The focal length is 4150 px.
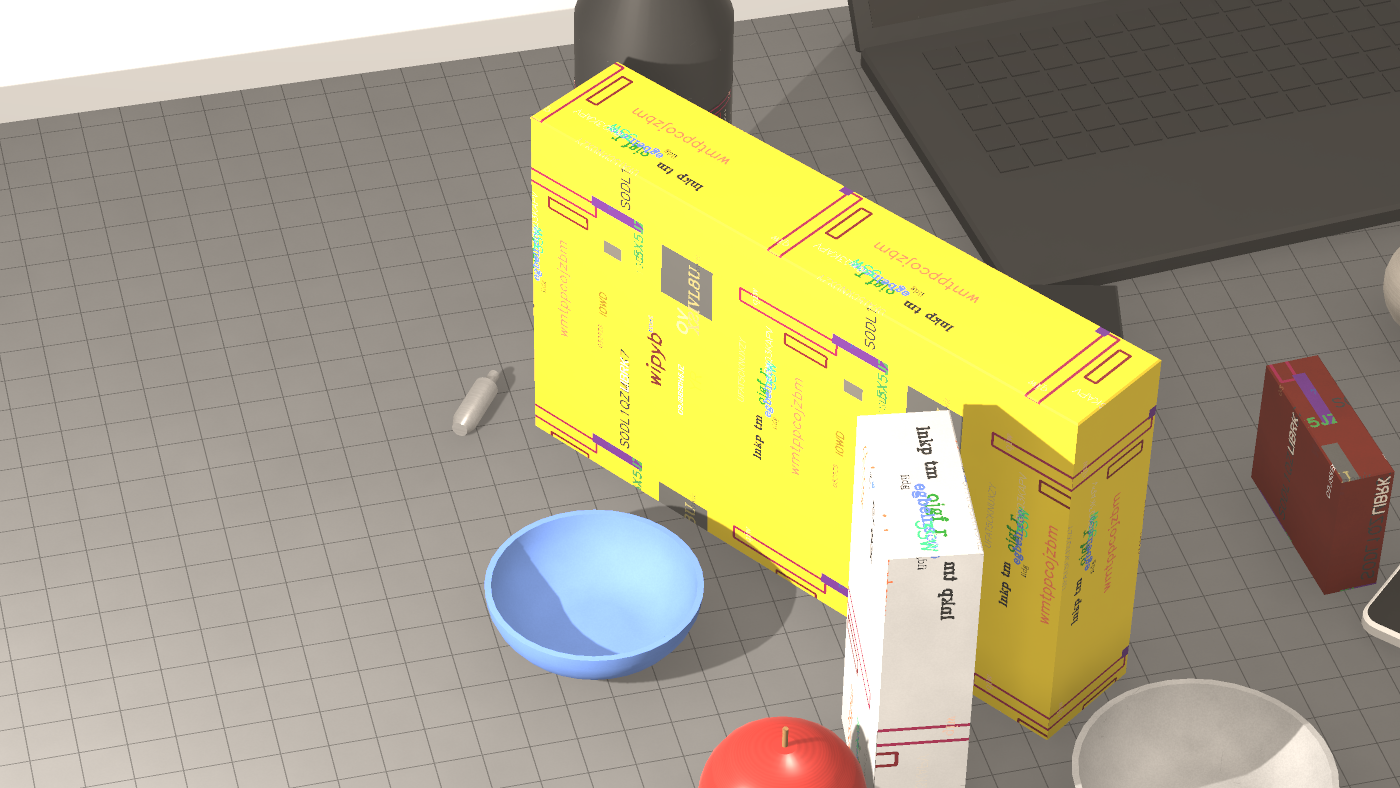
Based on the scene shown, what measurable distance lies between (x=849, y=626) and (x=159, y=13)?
0.686 metres

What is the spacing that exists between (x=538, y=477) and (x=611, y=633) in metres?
0.117

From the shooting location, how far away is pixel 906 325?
1.786 meters

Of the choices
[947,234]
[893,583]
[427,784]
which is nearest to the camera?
[893,583]

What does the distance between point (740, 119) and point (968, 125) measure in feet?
0.400

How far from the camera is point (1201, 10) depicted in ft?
7.444

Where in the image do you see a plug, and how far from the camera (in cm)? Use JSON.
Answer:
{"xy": [475, 404], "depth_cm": 201.4}

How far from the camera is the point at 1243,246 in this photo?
2.122 metres

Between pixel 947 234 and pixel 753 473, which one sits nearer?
pixel 753 473

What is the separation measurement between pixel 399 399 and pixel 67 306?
18.4cm

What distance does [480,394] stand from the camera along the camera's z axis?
79.49 inches

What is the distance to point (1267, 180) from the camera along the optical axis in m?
2.157

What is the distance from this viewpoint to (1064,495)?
176.8cm

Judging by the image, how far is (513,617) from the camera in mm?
1902

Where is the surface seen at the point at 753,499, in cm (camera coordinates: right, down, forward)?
(2.5, 4.9, 192.5)

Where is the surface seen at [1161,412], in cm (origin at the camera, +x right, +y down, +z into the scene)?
(22.6, 0.9, 203.4)

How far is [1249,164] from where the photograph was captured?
7.109ft
